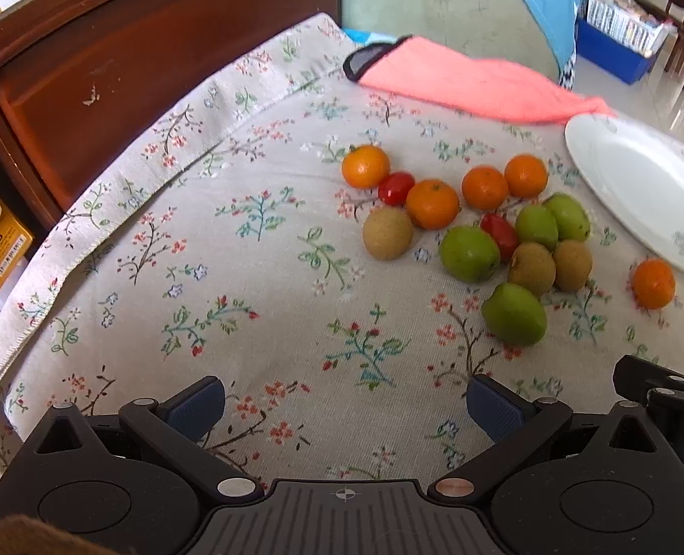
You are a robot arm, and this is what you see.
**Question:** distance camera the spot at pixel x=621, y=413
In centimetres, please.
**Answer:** 7.5 cm

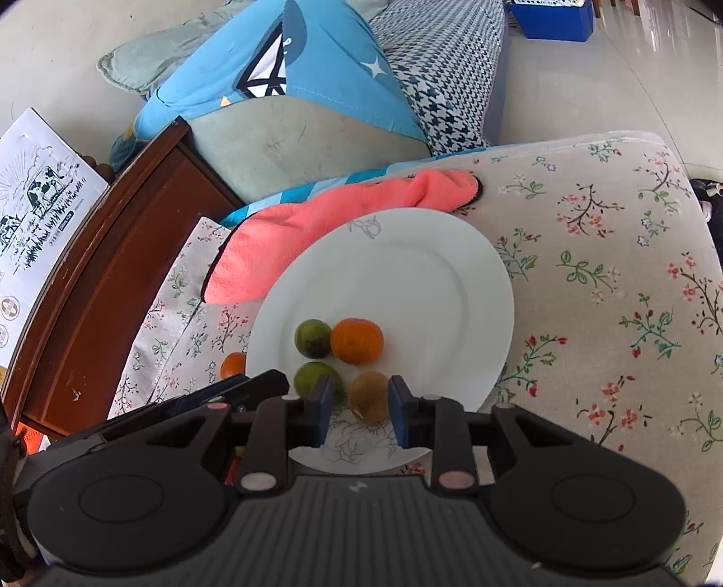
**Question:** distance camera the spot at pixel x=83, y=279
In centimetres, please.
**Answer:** 31.8 cm

